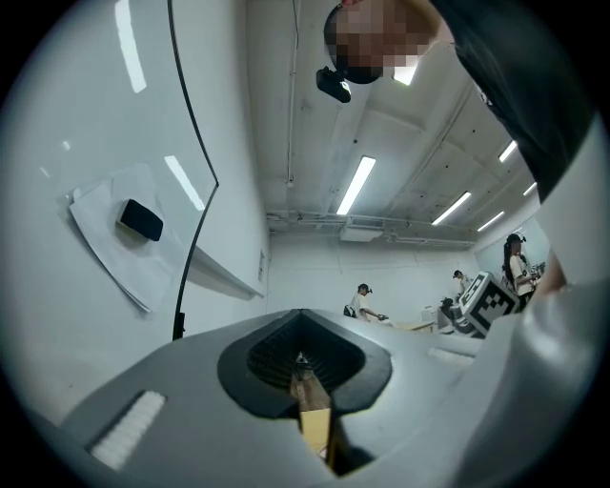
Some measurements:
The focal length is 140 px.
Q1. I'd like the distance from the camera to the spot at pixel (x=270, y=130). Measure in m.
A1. 1.62 m from the camera.

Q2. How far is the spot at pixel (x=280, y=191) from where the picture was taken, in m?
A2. Roughly 2.56 m.

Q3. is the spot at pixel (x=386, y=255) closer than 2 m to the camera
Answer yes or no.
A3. No

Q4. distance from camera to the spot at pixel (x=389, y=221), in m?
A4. I'd say 3.54 m.

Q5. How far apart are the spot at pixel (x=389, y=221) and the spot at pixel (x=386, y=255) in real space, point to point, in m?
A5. That's roughly 0.97 m.

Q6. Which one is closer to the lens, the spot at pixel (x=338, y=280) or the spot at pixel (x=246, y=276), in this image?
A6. Pretty sure it's the spot at pixel (x=246, y=276).

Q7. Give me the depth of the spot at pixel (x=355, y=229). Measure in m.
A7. I'd estimate 3.30 m.

